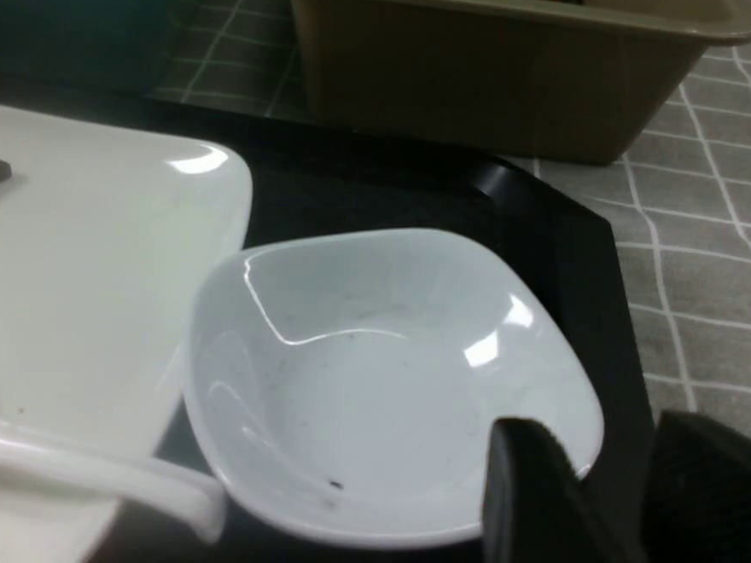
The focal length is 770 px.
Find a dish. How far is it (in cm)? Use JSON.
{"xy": [373, 339], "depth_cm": 29.8}
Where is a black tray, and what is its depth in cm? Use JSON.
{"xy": [342, 182], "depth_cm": 38.2}
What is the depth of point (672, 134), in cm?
45.4
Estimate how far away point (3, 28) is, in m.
0.390
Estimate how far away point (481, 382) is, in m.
0.284
